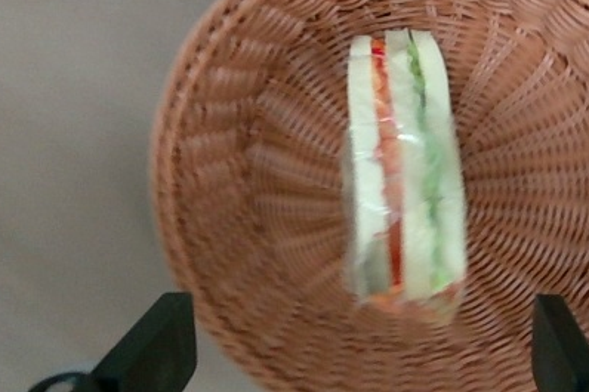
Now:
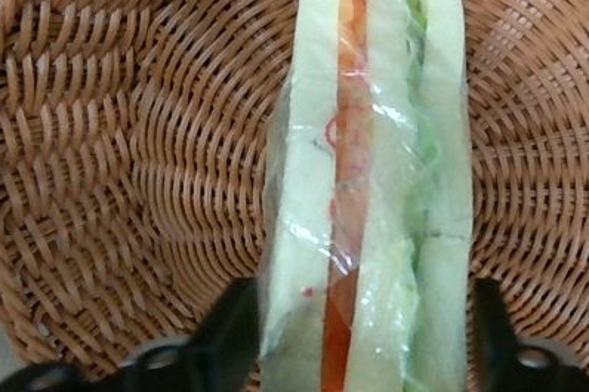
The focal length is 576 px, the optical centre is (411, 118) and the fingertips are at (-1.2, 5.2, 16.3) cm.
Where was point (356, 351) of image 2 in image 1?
[405, 259]
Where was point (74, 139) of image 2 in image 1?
[216, 186]
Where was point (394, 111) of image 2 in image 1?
[411, 137]
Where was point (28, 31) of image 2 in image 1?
[191, 123]
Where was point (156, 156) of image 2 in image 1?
[264, 191]
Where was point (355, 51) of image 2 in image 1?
[385, 106]
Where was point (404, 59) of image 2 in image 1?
[413, 107]
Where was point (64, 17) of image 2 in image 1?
[207, 110]
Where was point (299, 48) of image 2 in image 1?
[352, 108]
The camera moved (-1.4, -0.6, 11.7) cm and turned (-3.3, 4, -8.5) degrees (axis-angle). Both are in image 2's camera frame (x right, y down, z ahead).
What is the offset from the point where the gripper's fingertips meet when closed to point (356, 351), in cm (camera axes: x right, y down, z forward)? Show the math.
In image 1: (405, 259)
Lens distortion: small
With the camera's turn undone = (405, 259) rotated by (3.3, -4, 8.5) degrees = (347, 220)
Shift in y = 220 - 351 = -131 px
Pixels from centre = 220 - 118 = 102 px
Depth = (focal length * move down - pixels from centre * move ahead) / shift = (576 * (-0.6) - 102 * 11.7) / (-131) = (-345.6 - 1193.4) / (-131) = -1539 / (-131) = 11.7 cm
Right of the camera = (x - centre x) * depth / focal length = (356 - 411) * 11.7 / 576 = -1.1 cm
Down from the camera = (y - centre y) * depth / focal length = (351 - 118) * 11.7 / 576 = 4.7 cm
From the fingertips = (right, down, depth) - fingertips = (-1.1, 4.7, 11.7) - (-1.2, 5.2, 16.3) = (0.1, -0.5, -4.6) cm
If I closed now, would that point be between the fingertips? maybe
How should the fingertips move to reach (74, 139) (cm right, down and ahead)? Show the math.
In image 1: (216, 186)
Lens distortion: small
With the camera's turn undone = (216, 186) rotated by (3.3, -4, 8.5) degrees = (165, 121)
Shift in x = 165 - 74 = 91 px
Pixels from centre = 165 - 411 = -246 px
Depth = (focal length * move right - pixels from centre * move ahead) / shift = (576 * (-1.4) - (-246) * 11.7) / 91 = (-806.4 - (-2878.2)) / 91 = 2071.8 / 91 = 22.8 cm
Right of the camera = (x - centre x) * depth / focal length = (74 - 411) * 22.8 / 576 = -13.3 cm
Down from the camera = (y - centre y) * depth / focal length = (139 - 118) * 22.8 / 576 = 0.8 cm
From the fingertips = (right, down, depth) - fingertips = (-13.3, 0.8, 22.8) - (-1.2, 5.2, 16.3) = (-12.1, -4.4, 6.5) cm
If I closed now, would that point be between the fingertips? no
